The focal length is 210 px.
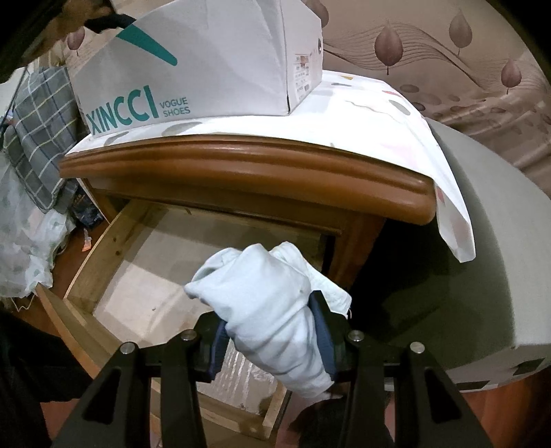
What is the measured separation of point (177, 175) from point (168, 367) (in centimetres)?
11.5

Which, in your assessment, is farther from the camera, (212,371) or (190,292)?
(190,292)

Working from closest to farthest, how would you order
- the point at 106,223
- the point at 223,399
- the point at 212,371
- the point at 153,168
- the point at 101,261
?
the point at 212,371 → the point at 153,168 → the point at 223,399 → the point at 101,261 → the point at 106,223

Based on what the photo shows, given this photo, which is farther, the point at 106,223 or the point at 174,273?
the point at 106,223

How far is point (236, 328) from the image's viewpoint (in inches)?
3.41

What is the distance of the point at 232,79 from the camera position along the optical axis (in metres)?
0.118

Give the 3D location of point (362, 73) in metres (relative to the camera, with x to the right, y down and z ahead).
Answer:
(0.193, -0.346, 0.316)

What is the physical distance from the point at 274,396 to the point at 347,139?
20.4cm

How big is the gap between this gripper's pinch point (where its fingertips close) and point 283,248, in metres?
0.030

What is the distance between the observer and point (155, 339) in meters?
0.248

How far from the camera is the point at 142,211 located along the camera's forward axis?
0.374 metres

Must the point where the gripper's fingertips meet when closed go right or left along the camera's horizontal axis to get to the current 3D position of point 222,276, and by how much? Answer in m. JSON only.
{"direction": "left", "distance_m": 0.024}

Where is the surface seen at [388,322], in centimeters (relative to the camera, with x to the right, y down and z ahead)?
(18.1, 13.0, 27.2)

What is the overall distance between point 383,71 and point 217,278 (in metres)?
0.481

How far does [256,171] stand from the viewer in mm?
111

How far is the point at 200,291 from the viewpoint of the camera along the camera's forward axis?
94 millimetres

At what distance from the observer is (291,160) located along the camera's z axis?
0.104 metres

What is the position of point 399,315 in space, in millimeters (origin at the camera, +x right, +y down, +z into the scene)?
(182, 110, 247)

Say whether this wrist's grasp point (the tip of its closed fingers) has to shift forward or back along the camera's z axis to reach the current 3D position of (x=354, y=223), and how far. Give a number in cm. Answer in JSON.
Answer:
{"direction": "forward", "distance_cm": 2.6}

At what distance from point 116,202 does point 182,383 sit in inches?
15.49

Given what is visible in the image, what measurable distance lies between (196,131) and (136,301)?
0.297 metres

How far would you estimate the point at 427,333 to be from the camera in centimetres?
16.0

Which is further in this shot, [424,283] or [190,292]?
[424,283]

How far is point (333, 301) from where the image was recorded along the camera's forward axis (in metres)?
0.129

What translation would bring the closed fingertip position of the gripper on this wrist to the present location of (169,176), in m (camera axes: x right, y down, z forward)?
(-0.072, -0.079, 0.001)

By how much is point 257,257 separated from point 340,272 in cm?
13.8

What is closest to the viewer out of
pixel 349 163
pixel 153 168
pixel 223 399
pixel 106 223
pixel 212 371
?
pixel 212 371
